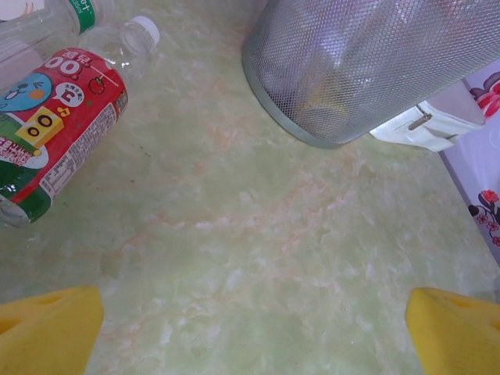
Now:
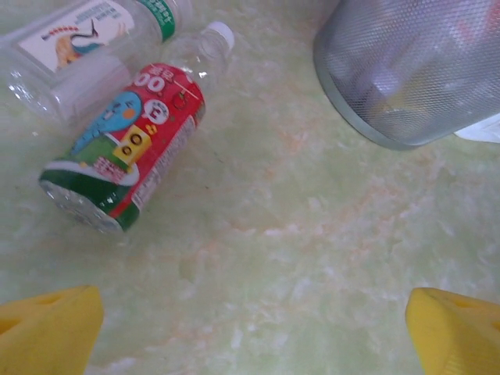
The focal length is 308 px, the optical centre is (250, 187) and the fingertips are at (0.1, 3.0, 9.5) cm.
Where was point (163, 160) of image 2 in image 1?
[79, 145]
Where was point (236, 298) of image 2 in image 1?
[165, 292]
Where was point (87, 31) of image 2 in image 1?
out of view
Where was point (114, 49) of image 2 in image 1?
[20, 28]
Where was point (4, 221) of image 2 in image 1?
out of view
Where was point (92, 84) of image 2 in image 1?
out of view
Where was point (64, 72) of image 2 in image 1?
out of view
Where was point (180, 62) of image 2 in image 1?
[101, 52]
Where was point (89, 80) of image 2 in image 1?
out of view
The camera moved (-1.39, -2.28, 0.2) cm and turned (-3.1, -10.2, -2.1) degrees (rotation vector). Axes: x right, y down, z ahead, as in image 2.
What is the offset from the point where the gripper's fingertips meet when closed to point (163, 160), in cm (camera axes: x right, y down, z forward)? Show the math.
Same point in image 1: (79, 145)
Lens distortion: small
Without the rotation = (79, 145) rotated by (3.1, 10.2, 2.1) degrees = (146, 127)
Shift in y = 127 - 160 = -33 px
Pixels from centre = 127 - 187 = -60 px
Depth = (focal length * move down - pixels from centre * move ahead) / shift = (308 * (-2.28) - (-60) * 0.2) / (-33) = (-702.24 - (-12)) / (-33) = -690.24 / (-33) = 20.9 cm
Right of the camera = (x - centre x) * depth / focal length = (163 - 250) * 20.9 / 308 = -5.9 cm
Down from the camera = (y - centre y) * depth / focal length = (160 - 187) * 20.9 / 308 = -1.8 cm
Offset = (right, down, depth) - fingertips = (-5.9, -1.8, 20.9) - (0.1, 3.0, 9.5) = (-6.0, -4.8, 11.4) cm
Would the fingertips close on that exact spot? no
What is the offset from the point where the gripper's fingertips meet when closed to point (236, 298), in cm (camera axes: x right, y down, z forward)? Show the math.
Same point in image 1: (165, 292)
Lens distortion: small
Without the rotation = (165, 292) rotated by (3.1, 10.2, 2.1) degrees = (219, 269)
Shift in y = 269 - 298 = -29 px
Pixels from centre = 269 - 187 = 82 px
Depth = (focal length * move down - pixels from centre * move ahead) / shift = (308 * (-2.28) - 82 * 0.2) / (-29) = (-702.24 - 16.4) / (-29) = -718.64 / (-29) = 24.8 cm
Right of the camera = (x - centre x) * depth / focal length = (236 - 250) * 24.8 / 308 = -1.1 cm
Down from the camera = (y - centre y) * depth / focal length = (298 - 187) * 24.8 / 308 = 8.9 cm
Offset = (right, down, depth) - fingertips = (-1.1, 8.9, 24.8) - (0.1, 3.0, 9.5) = (-1.2, 5.9, 15.3) cm
Would the fingertips close on that exact spot? no
